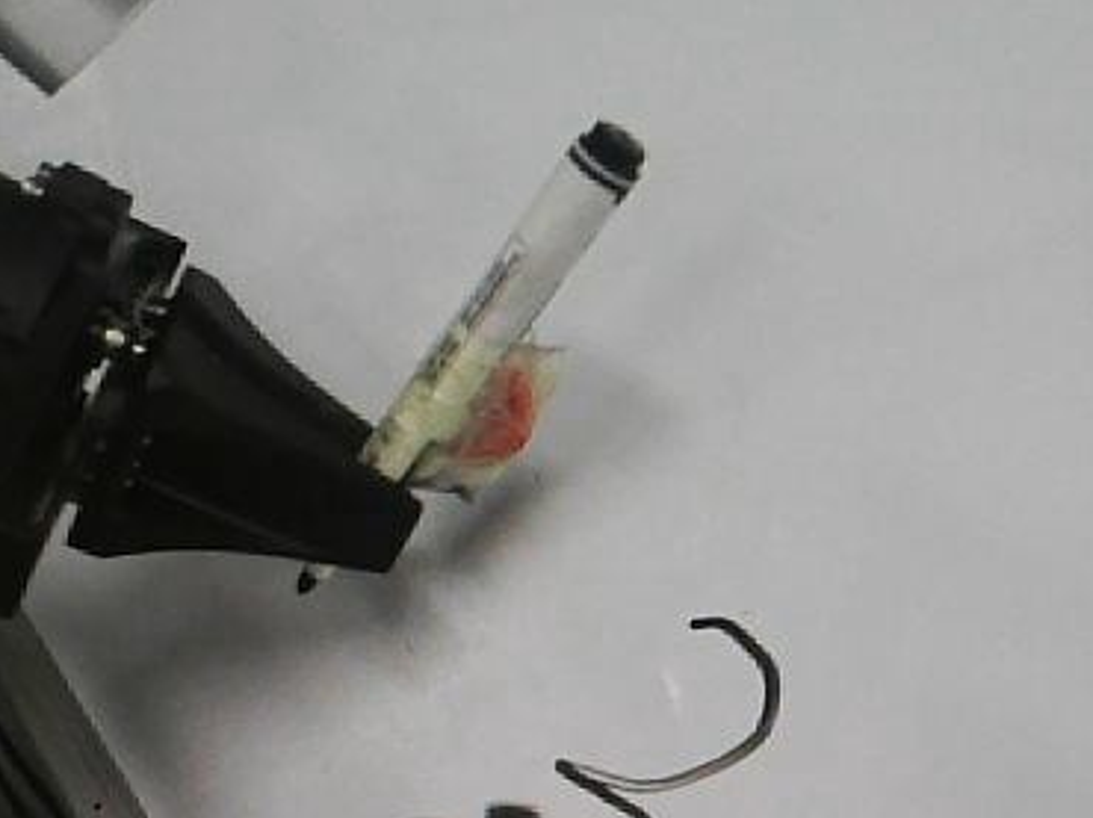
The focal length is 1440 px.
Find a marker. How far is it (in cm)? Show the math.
Position in the image: (601, 163)
Edge pixels: (390, 476), (623, 131)
Span in the image = sqrt((623 - 390)**2 + (476 - 131)**2) = 416 px
Real span ~ 8.8 cm
Distance from the camera = focal length * real span / span in the image = 1440 * 8.8 / 416 = 30.5 cm
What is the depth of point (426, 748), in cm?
37.0
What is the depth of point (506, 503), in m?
0.38
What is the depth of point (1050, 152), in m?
0.32
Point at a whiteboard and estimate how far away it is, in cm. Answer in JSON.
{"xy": [982, 338], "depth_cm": 31.8}
